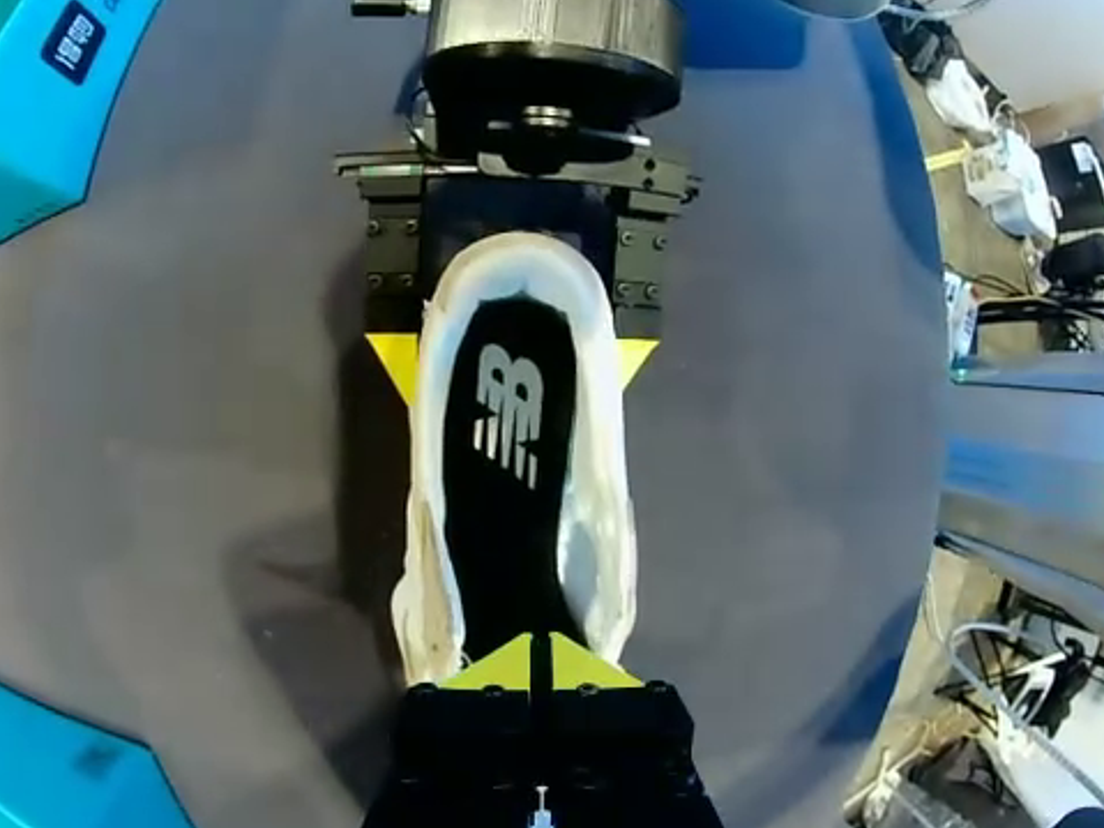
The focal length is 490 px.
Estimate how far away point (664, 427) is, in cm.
25.8
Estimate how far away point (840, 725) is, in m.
0.316
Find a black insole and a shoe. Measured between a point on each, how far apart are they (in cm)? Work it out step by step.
Black insole: pixel (510, 404), depth ≈ 20.5 cm
Shoe: pixel (519, 520), depth ≈ 20.9 cm
Offset across the image ≈ 4.9 cm
Depth offset = 20.9 - 20.5 = 0.4 cm
Distance = √(offset across the image² + depth offset²) = √(4.9² + 0.4²) = 4.9 cm
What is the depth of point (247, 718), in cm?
24.4
